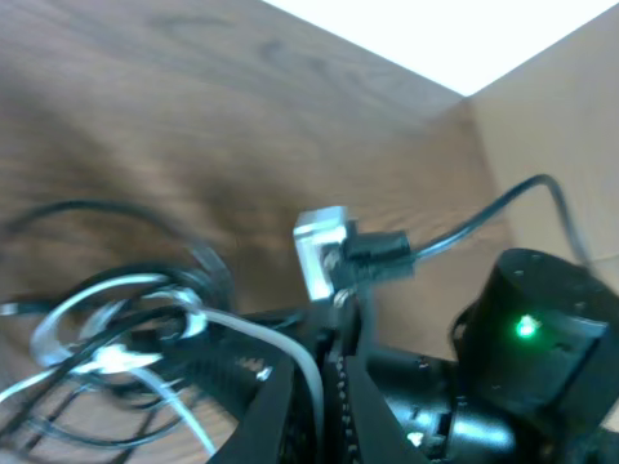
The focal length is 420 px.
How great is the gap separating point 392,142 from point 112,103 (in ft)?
1.363

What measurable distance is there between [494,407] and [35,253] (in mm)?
307

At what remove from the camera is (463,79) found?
2.780 feet

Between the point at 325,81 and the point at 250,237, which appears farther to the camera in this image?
the point at 325,81

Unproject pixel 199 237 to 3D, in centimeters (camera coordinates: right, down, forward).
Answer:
(-10.0, 0.5, 38.5)

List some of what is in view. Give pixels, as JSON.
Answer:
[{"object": "white cable", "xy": [271, 335]}]

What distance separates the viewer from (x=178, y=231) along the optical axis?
374 millimetres

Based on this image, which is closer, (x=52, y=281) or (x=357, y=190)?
(x=52, y=281)

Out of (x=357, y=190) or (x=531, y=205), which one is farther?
(x=531, y=205)

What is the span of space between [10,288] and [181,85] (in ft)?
0.801

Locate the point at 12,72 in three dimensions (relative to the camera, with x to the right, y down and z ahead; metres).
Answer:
(-0.229, -0.123, 0.326)

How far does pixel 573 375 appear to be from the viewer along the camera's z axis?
17.1 centimetres

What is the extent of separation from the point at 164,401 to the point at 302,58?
45.5cm

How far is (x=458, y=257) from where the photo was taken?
67.2 centimetres

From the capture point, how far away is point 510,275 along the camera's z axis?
187mm

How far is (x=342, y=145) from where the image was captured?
0.567 m

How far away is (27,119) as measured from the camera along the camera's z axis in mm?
323

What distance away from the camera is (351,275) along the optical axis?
190 millimetres
